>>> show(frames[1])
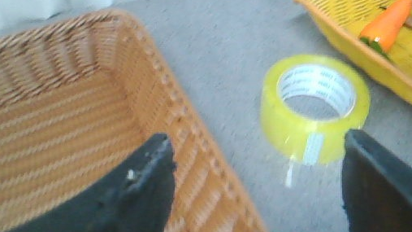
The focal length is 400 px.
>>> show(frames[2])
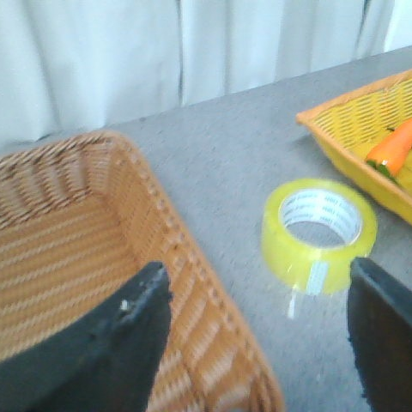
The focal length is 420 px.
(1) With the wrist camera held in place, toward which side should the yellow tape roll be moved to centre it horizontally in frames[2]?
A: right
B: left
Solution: B: left
